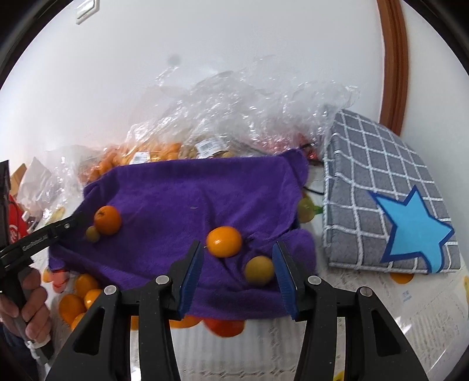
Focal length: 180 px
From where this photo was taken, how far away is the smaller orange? Close to 16.3 centimetres.
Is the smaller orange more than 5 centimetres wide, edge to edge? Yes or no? No.
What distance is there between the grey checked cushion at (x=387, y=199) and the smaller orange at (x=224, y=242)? I get 22.3 centimetres.
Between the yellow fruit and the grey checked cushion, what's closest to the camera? The yellow fruit.
